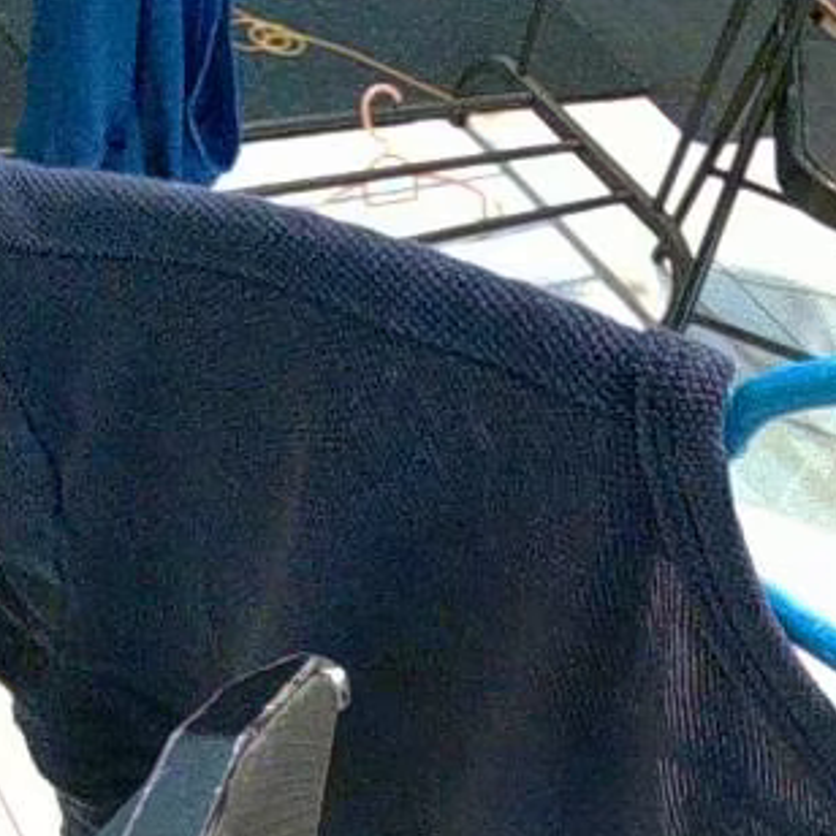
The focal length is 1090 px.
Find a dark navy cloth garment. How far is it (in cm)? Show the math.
Location: (131, 80)
Edges: (31, 47), (232, 47)
Span in the image = 232 - 31 = 201 px
Physical span ~ 13.6 cm
Depth = focal length * physical span / span in the image = 1090 * 13.6 / 201 = 73.8 cm
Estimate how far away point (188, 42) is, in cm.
79.5
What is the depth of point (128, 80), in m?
0.783
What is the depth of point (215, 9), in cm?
77.9
